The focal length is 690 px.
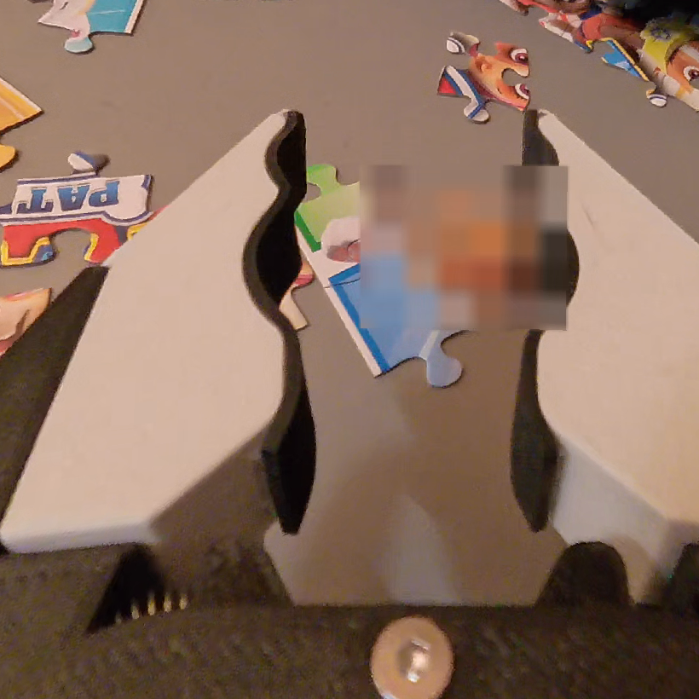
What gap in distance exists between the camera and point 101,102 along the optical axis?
9.14 inches

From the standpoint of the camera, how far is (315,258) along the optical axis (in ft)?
0.697

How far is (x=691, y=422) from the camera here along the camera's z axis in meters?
0.073

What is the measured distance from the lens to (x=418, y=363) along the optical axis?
201mm

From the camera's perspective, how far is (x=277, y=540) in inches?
7.06

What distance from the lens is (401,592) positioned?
177mm

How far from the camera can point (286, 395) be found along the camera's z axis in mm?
80

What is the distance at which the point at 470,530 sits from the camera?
7.22 inches

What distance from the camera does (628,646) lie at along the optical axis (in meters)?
0.055
